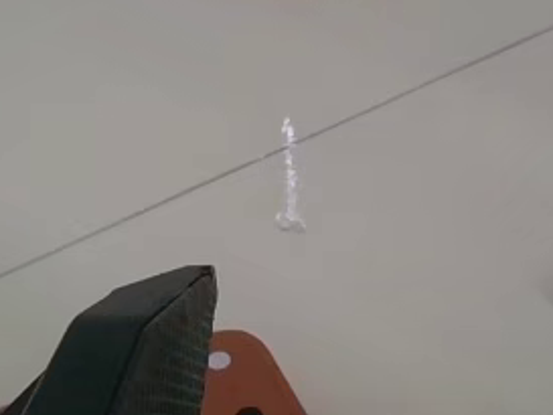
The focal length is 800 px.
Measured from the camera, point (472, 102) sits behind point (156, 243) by 5.5 cm.
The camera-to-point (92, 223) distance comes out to 26.1 cm.
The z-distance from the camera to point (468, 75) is 32.2 cm.
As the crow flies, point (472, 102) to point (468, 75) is 2.1 cm.
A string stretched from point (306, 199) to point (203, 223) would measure 3.5 cm.
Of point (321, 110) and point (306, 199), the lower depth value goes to point (306, 199).
